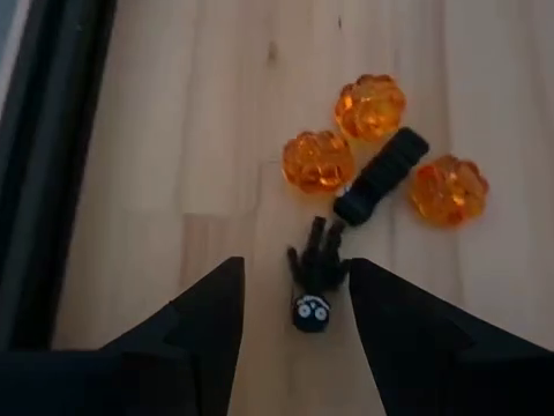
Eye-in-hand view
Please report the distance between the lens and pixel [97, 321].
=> 118 millimetres
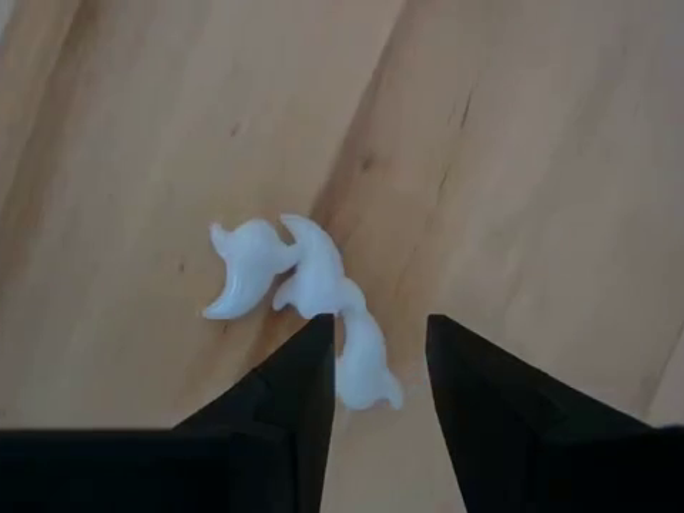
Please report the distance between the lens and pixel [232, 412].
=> 62 millimetres
